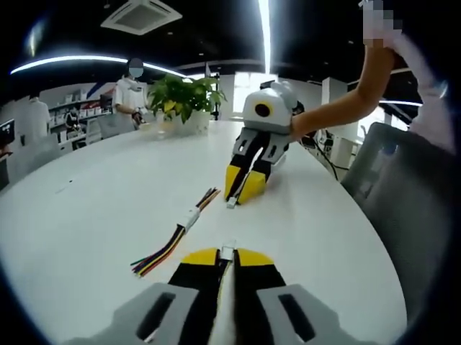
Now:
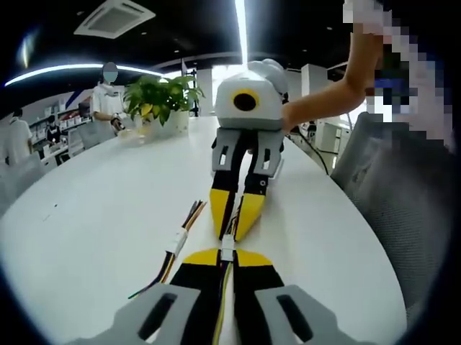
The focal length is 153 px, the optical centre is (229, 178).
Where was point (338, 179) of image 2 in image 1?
[346, 185]
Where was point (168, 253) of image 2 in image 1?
[179, 226]
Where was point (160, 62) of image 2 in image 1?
[184, 63]
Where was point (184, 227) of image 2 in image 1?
[197, 206]
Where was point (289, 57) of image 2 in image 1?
[311, 70]
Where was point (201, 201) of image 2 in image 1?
[216, 189]
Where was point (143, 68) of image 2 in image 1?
[167, 68]
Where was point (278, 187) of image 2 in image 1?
[289, 186]
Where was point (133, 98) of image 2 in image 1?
[157, 94]
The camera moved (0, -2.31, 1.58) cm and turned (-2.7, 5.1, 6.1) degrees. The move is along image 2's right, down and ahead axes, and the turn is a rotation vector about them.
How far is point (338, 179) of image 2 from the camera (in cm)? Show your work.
Match in image 1: (346, 185)
Lens distortion: too large to triangulate
Depth by eye ≈ 26.5 cm
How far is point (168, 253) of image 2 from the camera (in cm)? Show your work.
Match in image 1: (179, 226)
Lens distortion: too large to triangulate
Depth by eye ≈ 12.6 cm
